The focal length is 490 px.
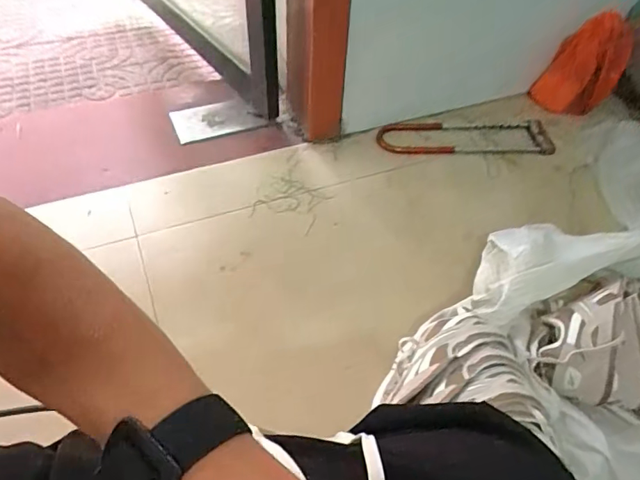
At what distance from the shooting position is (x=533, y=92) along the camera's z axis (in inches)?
46.75

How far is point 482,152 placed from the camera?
1.09m

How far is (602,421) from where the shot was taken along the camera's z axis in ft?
2.30

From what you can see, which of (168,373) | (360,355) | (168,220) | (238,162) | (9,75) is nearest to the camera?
(168,373)

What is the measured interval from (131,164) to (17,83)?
542 millimetres

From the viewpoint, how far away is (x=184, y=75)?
1385 millimetres

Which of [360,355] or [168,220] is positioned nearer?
[360,355]

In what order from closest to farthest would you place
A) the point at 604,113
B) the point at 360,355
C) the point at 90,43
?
the point at 360,355 → the point at 604,113 → the point at 90,43

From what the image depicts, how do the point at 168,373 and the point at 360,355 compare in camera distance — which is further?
the point at 360,355

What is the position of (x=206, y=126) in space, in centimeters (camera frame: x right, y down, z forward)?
(-26.1, -26.1, 113.9)

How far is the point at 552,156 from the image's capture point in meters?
1.11

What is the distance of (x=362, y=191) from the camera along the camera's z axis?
1.01 m

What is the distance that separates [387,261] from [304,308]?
17.6cm

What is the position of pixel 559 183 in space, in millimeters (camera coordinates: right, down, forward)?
(513, -121, 1055)

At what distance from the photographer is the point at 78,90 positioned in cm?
134.5

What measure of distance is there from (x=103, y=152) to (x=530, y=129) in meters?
0.95

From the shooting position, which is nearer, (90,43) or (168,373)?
(168,373)

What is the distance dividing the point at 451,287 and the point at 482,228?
0.534ft

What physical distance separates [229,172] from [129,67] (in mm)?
581

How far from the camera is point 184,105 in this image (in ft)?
3.97

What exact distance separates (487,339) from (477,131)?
64.1 cm

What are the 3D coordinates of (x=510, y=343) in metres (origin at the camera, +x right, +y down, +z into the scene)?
(0.270, 0.146, 0.695)

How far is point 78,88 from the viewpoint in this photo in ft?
4.43
